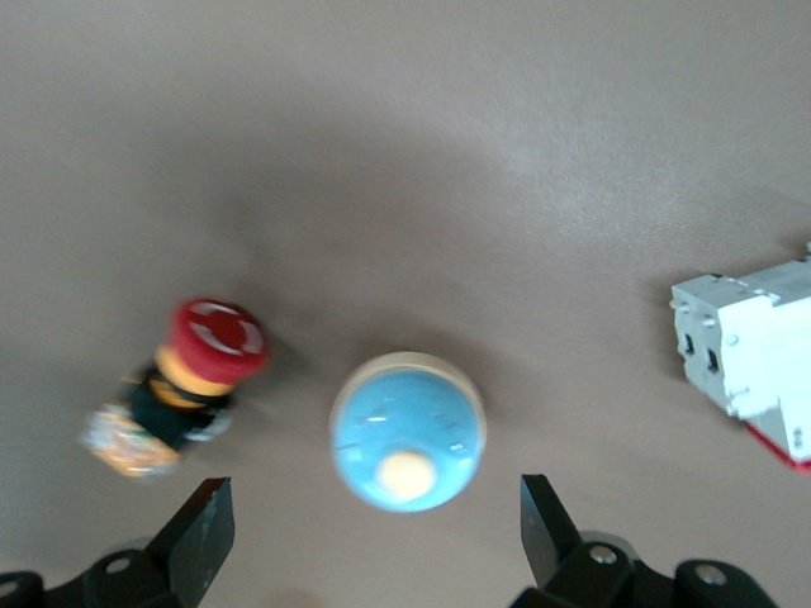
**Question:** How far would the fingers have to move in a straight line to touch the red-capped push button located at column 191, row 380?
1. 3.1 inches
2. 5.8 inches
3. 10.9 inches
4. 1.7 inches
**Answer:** 1

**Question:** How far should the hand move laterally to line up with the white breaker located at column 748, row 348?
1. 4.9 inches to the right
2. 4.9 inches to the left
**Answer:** 1

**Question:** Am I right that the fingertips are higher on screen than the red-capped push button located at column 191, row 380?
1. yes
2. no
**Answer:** 2

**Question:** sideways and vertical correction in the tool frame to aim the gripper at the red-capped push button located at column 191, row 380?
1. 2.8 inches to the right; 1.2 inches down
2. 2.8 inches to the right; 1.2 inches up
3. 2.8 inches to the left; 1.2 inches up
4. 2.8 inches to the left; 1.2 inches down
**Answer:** 3

